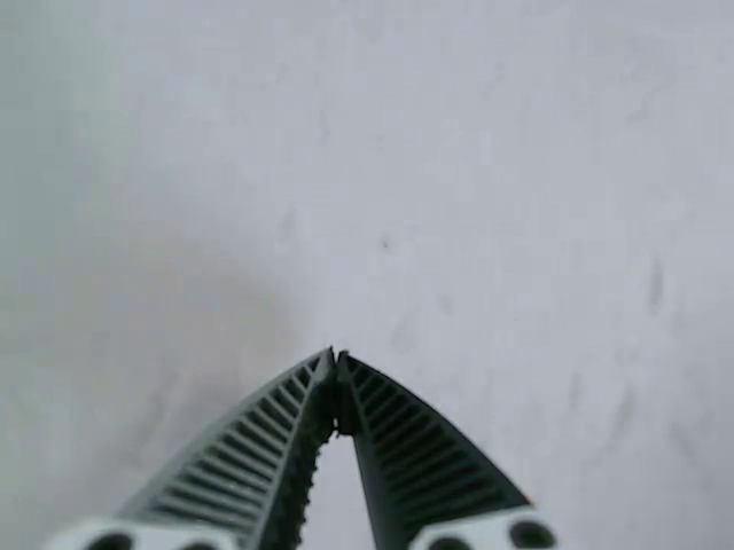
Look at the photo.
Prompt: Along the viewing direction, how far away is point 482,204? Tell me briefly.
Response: Somewhere near 0.167m.

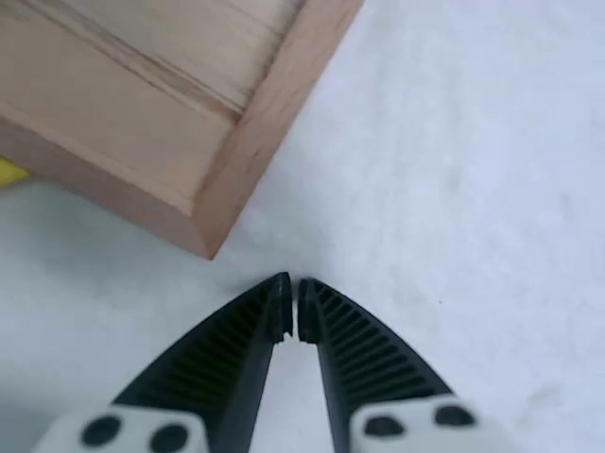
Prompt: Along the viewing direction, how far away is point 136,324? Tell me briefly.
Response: Somewhere near 0.131m.

